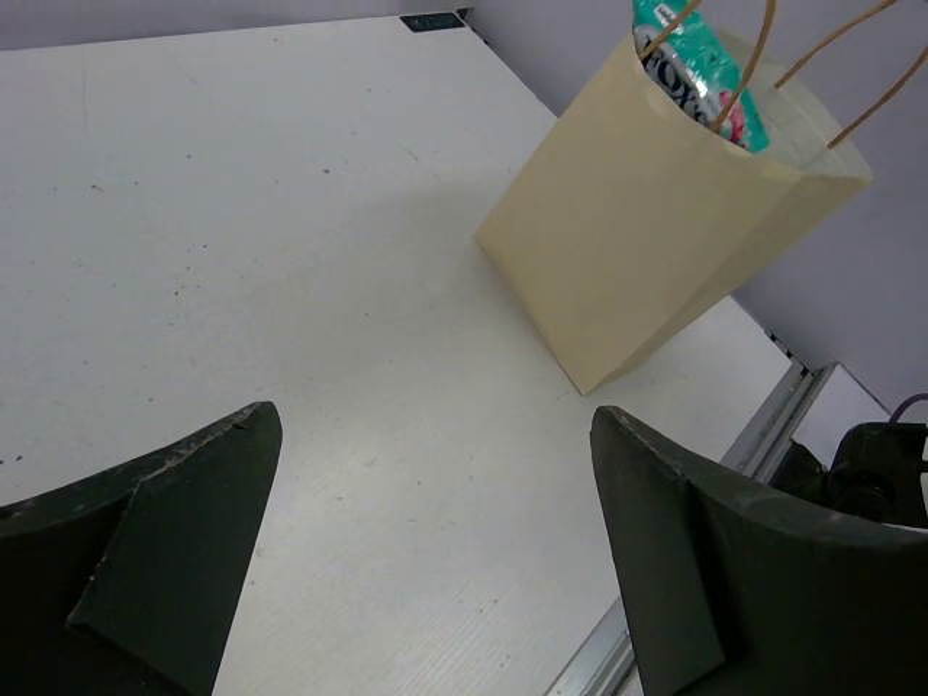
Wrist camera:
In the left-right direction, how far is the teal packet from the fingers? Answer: Measured sideways from the fingers, the position of the teal packet is 15.7 cm right.
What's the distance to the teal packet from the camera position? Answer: The distance from the camera to the teal packet comes out to 36.5 cm.
